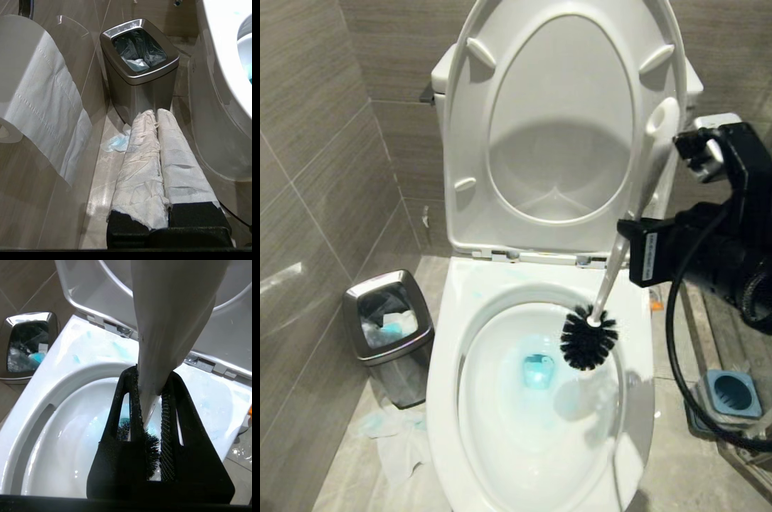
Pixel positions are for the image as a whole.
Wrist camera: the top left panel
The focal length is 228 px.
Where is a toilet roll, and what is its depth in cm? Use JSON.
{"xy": [14, 80], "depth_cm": 19.0}
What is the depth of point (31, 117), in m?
0.204
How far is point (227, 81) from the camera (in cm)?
43.0
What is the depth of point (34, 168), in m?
0.394
